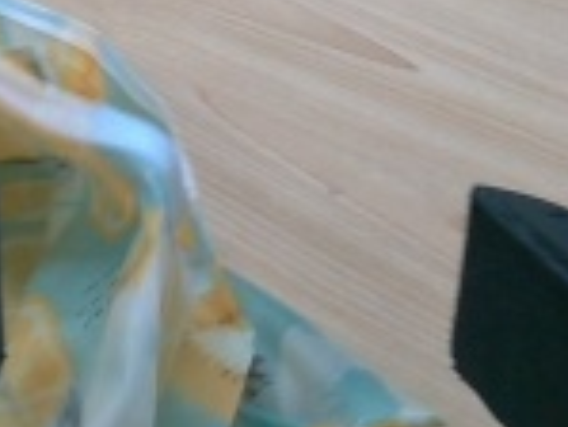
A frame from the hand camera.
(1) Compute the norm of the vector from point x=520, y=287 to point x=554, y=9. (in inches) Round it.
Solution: Roughly 10 inches.
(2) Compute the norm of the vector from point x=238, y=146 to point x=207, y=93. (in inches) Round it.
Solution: Roughly 1 inch.
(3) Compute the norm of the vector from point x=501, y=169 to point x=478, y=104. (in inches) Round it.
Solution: Roughly 1 inch.
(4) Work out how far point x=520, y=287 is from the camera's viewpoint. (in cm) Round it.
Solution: Roughly 9 centimeters.
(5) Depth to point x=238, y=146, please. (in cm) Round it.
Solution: Roughly 26 centimeters.
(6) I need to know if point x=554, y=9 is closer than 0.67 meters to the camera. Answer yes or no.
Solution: Yes.
